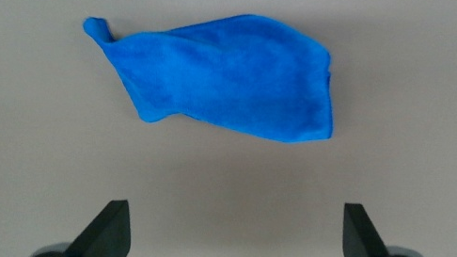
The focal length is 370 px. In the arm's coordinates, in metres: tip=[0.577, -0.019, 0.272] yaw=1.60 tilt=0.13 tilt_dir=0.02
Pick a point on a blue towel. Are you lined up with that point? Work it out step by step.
Blue towel: at (245, 73)
Going straight down, the gripper lands at: (252, 72)
Error right in the image ~ -0.007 m
Error up in the image ~ -0.002 m
Image right, in the arm's axes = (cos(yaw), sin(yaw)) = (cos(1.60), sin(1.60)) = (-0.029, 1.000)
Image up, in the arm's axes = (-sin(yaw), cos(yaw)) = (-1.000, -0.029)
Move = error right * image right + error up * image up = -0.007 * (-0.029, 1.000) + (-0.002) * (-1.000, -0.029) = (0.002, -0.007) m
New position = tip + move = (0.577, -0.019) + (0.002, -0.007) = (0.579, -0.026) m
Length of the move = sqrt(0.002**2 + (-0.007)**2) = 0.007 m
Lined up (within 0.02 m)? 0.007 < 0.02, so yes
